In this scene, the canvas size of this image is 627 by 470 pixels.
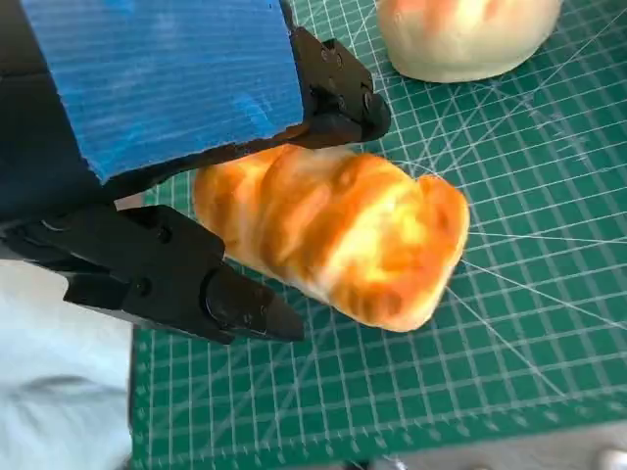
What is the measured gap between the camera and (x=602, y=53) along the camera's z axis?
170 millimetres

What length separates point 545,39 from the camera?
16.4 cm

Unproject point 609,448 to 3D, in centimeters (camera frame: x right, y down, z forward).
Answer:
(9.2, 6.5, 11.8)

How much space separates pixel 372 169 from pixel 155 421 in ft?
0.452

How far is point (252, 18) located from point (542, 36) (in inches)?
5.87

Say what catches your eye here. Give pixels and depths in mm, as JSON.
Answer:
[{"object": "elongated golden bread", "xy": [333, 236], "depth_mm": 116}, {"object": "bun", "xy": [460, 33], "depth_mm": 154}]

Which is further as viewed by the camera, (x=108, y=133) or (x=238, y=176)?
(x=238, y=176)

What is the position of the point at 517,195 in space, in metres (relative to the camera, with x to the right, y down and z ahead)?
(0.084, -0.017, 0.155)

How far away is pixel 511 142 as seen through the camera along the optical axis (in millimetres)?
165

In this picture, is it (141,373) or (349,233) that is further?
(141,373)

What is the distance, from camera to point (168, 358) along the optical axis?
17.2 centimetres

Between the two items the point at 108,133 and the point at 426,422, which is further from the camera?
the point at 426,422

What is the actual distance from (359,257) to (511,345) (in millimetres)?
68

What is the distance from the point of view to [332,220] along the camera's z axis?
11.8cm

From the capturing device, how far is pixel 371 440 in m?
0.136

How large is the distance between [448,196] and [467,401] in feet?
0.238

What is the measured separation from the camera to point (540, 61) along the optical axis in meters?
0.177

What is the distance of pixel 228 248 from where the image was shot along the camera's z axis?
14.1 centimetres
